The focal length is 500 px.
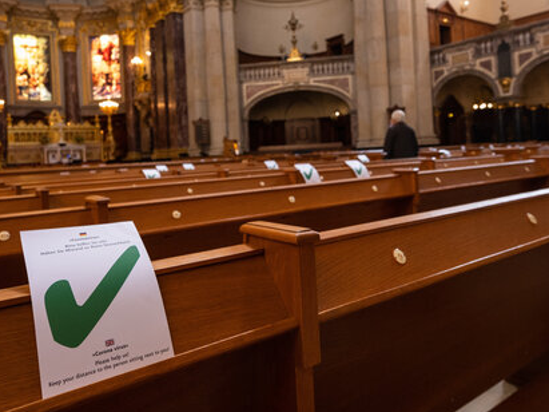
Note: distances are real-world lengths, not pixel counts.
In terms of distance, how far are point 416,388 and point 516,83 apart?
1744 centimetres

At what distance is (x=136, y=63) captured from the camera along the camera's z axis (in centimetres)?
1909

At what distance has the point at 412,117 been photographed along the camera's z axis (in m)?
17.3

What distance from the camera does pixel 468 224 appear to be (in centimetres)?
172

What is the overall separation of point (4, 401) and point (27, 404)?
0.12ft

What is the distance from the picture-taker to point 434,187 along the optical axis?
3978 millimetres

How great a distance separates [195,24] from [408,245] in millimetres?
17125

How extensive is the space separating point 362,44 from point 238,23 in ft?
17.9

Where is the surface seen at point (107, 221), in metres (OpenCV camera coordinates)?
(-0.78, 0.07, 2.23)

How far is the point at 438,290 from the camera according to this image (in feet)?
5.47

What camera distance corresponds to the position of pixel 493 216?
1.84 m

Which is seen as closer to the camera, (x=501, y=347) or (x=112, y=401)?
(x=112, y=401)

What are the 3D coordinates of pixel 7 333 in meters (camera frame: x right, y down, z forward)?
(-0.47, 0.22, 0.82)

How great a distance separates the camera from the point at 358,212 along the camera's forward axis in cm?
365

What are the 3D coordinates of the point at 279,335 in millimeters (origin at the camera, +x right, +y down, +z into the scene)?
(10, 296, 1145)

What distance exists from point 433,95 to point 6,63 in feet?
55.3

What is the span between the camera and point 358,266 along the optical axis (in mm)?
1323

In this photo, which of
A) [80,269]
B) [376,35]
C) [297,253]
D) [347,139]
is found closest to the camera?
[80,269]

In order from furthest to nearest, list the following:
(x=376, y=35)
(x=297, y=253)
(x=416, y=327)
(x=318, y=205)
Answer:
(x=376, y=35) > (x=318, y=205) > (x=416, y=327) > (x=297, y=253)

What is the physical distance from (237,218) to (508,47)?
16752 millimetres

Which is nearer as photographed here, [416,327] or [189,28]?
[416,327]

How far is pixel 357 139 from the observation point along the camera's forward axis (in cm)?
1801
